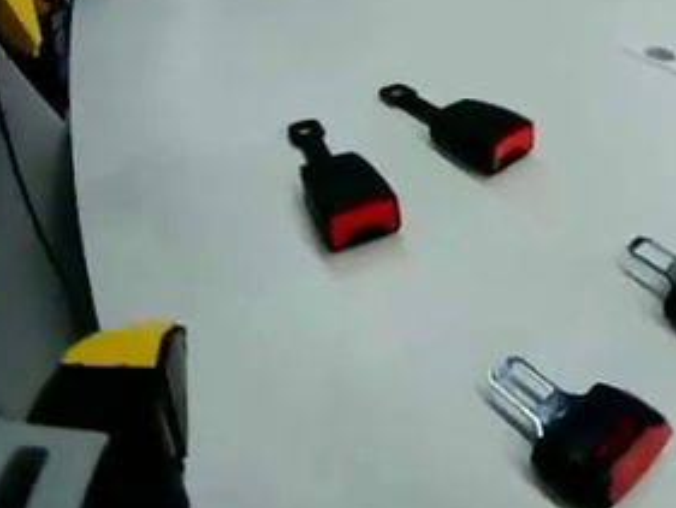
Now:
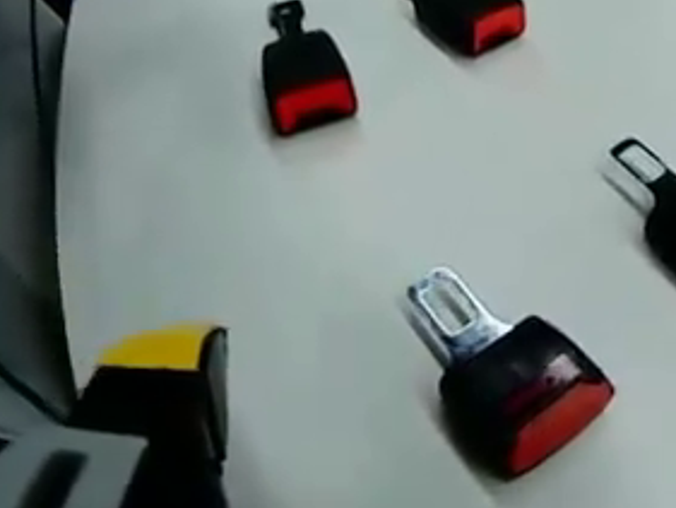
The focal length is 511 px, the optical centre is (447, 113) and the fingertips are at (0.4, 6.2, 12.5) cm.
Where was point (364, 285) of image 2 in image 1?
[438, 379]
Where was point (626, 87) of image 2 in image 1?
[625, 193]
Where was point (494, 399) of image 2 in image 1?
[581, 453]
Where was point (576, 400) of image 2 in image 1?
[644, 443]
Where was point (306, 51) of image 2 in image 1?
[343, 172]
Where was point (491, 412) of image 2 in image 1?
[580, 464]
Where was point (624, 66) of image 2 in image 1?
[620, 174]
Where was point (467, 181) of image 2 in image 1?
[510, 284]
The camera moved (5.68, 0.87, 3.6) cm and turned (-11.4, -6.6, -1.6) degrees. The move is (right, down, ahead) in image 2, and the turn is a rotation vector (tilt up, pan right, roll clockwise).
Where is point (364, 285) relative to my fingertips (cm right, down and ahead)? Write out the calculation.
In image 1: (438, 379)
Lens distortion: large, but it has little effect on this depth
With the camera's turn undone = (438, 379) rotated by (11.4, 6.6, 1.6) degrees = (490, 262)
Shift in x = 490 − 364 = 126 px
Pixels from centre = 490 − 447 = 43 px
Depth = (focal length × move right − pixels from centre × move ahead) ÷ shift = (511 × 5.68 − 43 × 3.6) ÷ 126 = (2902.48 − 154.8) ÷ 126 = 2747.68 ÷ 126 = 21.8 cm
Right of the camera ≈ -3.7 cm
Down from the camera ≈ 7.7 cm
Offset = (right, down, depth) − fingertips = (-3.7, 7.7, 21.8) − (0.4, 6.2, 12.5) = (-4.1, 1.5, 9.3) cm
Is that point where the fingertips would close? no
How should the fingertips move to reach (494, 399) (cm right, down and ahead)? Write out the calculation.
In image 1: (581, 453)
Lens distortion: too large to triangulate
Depth by eye ≈ 14.6 cm
Right of the camera ≈ 1.5 cm
Down from the camera ≈ 9.2 cm
Offset = (right, down, depth) − fingertips = (1.5, 9.2, 14.6) − (0.4, 6.2, 12.5) = (1.1, 3.0, 2.1) cm
Is that point where the fingertips would close? no
